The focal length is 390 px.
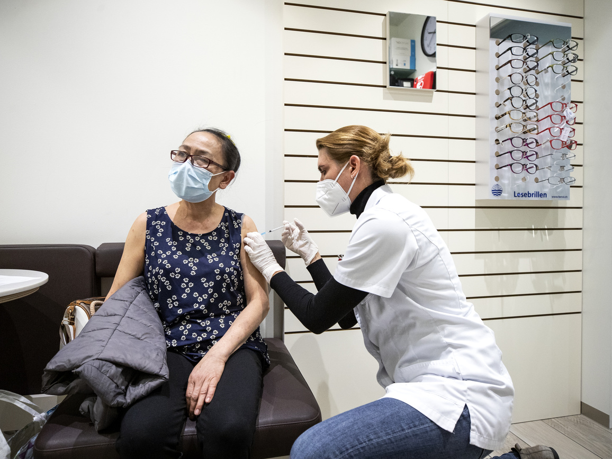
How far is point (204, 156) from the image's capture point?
174 cm

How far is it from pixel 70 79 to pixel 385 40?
1791 millimetres

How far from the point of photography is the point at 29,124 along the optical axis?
81.3 inches

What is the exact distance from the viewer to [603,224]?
8.20ft

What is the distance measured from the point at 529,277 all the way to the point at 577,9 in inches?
73.8

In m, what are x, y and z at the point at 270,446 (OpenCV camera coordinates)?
(-0.13, 0.77, 1.38)

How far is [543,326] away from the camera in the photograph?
102 inches

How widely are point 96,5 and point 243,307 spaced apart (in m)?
1.80

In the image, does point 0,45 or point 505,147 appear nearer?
point 0,45

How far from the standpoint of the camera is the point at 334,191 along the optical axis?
63.2 inches

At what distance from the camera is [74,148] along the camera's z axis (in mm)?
2106

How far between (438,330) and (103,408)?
1134mm

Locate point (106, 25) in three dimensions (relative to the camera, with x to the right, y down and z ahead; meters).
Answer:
(-1.08, -1.10, 2.11)

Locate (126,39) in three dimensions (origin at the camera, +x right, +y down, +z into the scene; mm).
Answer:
(-979, -1036, 2128)

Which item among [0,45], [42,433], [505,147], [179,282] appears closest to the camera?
[42,433]

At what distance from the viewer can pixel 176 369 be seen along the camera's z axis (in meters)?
1.50

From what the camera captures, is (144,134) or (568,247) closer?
(144,134)

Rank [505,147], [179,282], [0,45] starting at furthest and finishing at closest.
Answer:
[505,147] > [0,45] > [179,282]

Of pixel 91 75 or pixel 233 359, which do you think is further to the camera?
pixel 91 75

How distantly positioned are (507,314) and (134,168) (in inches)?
98.5

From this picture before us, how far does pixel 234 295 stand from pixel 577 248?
2389 mm

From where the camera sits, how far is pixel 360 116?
232cm

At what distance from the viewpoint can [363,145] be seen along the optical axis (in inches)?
59.8
